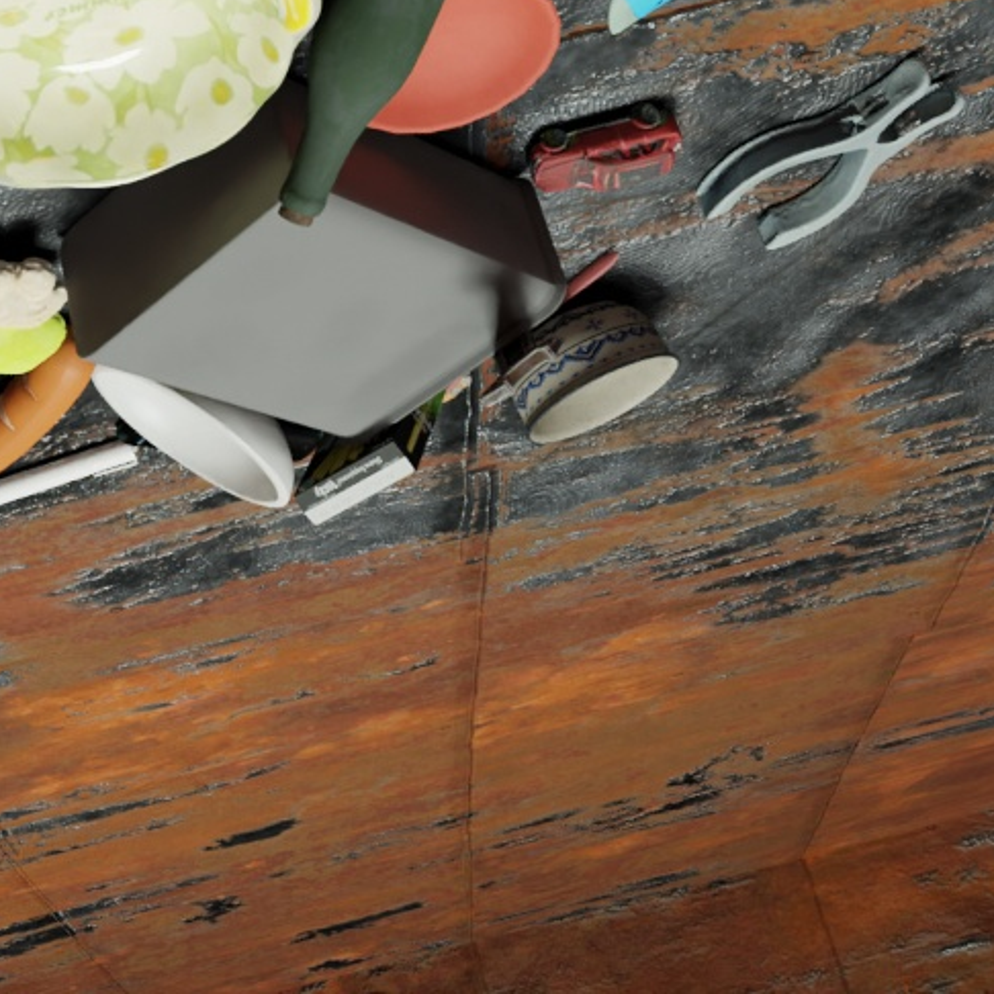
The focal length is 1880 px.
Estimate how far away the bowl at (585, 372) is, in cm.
127.3
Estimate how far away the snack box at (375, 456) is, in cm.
122.4
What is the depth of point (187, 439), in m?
1.164
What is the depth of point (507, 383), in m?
1.265
